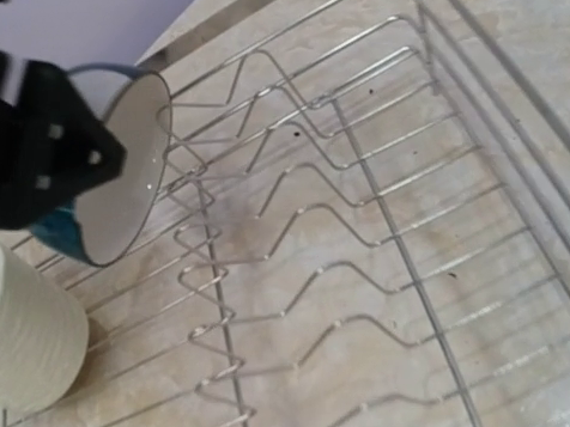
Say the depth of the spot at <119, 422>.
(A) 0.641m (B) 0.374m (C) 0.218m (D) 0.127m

B

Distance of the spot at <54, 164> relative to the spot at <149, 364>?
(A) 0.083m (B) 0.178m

B

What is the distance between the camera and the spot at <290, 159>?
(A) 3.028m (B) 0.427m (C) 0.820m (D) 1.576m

B

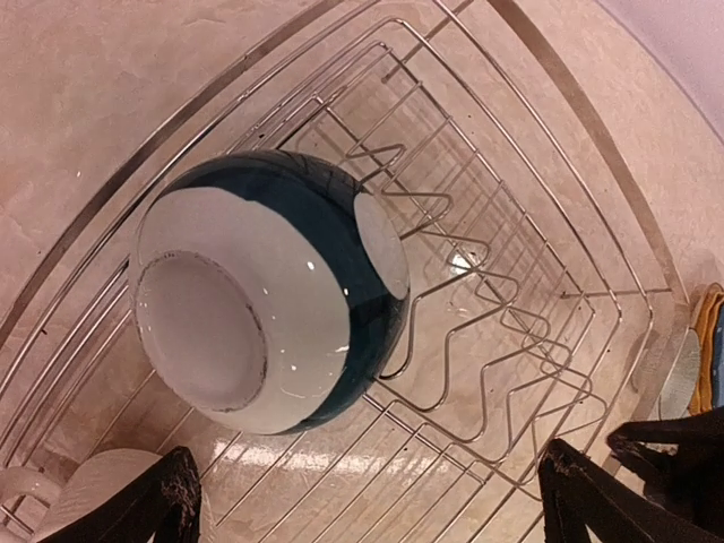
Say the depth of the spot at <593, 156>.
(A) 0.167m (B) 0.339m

B

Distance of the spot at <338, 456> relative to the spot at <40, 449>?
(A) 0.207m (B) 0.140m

A

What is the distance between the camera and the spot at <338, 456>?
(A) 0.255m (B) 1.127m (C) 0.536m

A

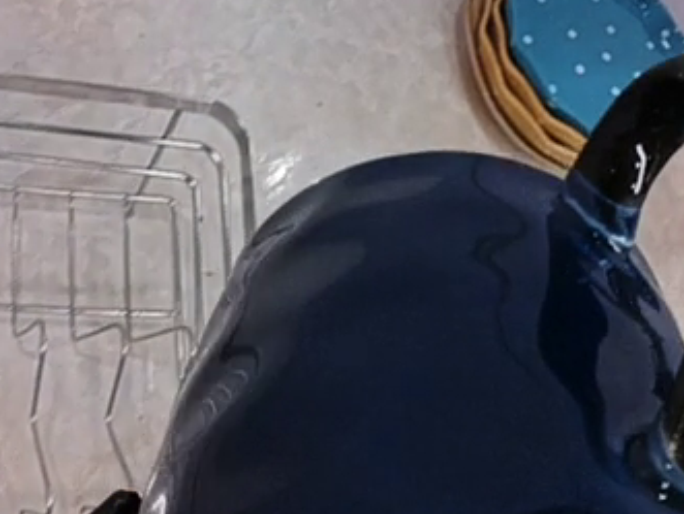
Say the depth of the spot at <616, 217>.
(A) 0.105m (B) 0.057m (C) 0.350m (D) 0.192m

A

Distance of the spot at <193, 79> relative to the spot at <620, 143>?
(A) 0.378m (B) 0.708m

A

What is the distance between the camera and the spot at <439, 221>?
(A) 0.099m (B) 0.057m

A

